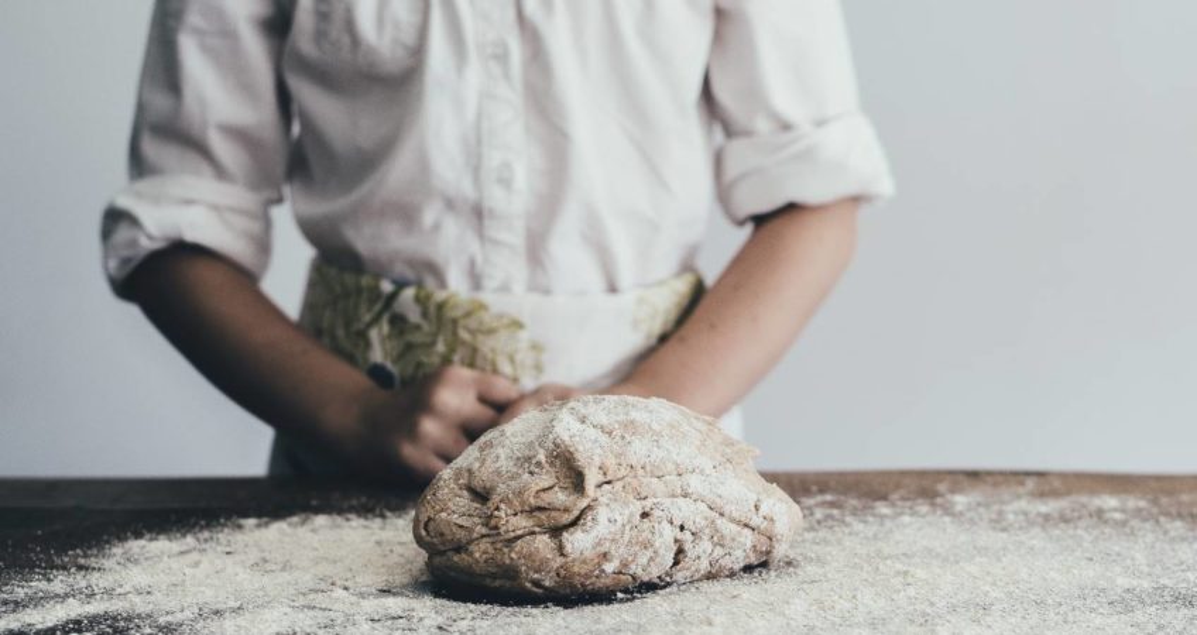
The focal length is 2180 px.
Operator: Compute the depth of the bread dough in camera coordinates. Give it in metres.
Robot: 1.36 m
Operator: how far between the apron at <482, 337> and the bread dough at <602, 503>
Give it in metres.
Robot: 0.40 m
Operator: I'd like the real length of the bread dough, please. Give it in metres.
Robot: 0.23 m
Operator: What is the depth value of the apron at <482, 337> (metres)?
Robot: 1.74 m
